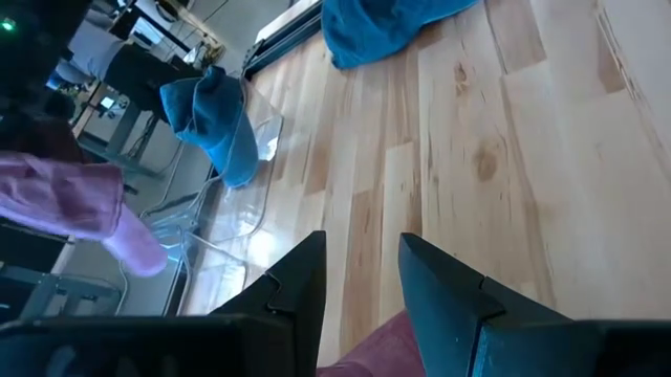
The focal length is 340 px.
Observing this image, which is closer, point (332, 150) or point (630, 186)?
point (630, 186)

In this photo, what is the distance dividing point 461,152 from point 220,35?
448.9 centimetres

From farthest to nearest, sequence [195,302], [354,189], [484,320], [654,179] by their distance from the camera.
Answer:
[195,302]
[354,189]
[654,179]
[484,320]

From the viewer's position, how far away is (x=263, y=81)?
2.406 ft

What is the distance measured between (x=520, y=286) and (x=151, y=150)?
13.306ft

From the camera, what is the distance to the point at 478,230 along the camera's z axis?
0.292 m

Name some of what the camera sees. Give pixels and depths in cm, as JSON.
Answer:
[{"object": "hat", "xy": [367, 350], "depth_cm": 27.0}]

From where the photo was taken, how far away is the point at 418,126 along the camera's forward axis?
1.283 feet

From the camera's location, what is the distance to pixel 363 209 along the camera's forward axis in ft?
1.271

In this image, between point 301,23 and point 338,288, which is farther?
point 301,23

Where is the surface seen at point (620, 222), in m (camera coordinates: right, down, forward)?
(0.195, 0.021, 0.232)

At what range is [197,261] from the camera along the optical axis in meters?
0.563

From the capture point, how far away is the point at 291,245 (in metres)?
0.437

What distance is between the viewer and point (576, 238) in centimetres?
24.4

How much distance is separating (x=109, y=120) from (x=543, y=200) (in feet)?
13.754

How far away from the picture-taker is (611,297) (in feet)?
0.715

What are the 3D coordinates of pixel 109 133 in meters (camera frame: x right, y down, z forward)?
(-2.394, -0.617, 3.523)

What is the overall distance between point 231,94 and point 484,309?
1.712 feet
